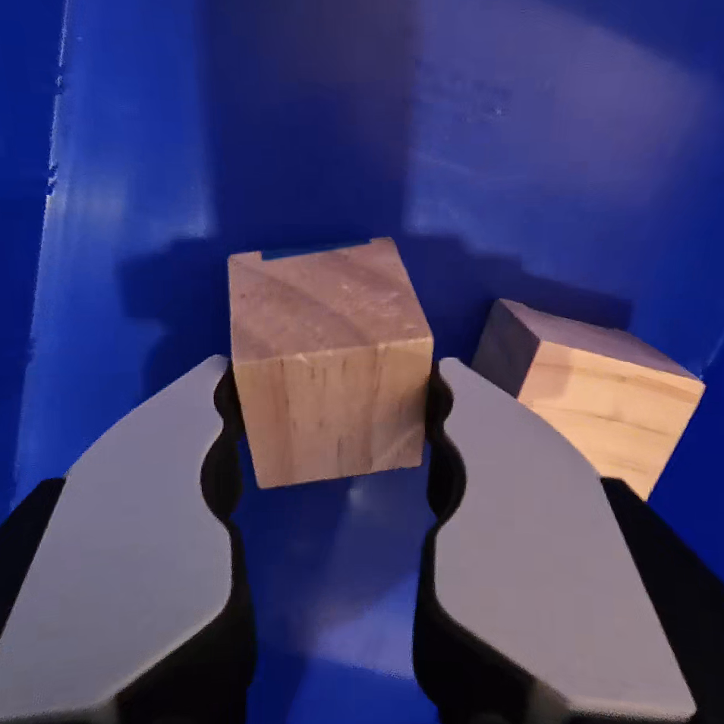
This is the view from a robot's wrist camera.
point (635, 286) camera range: 17 cm
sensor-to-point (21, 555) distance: 8 cm
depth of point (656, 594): 7 cm
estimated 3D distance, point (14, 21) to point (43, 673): 12 cm
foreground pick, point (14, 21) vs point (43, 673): point (43, 673)
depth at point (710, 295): 17 cm
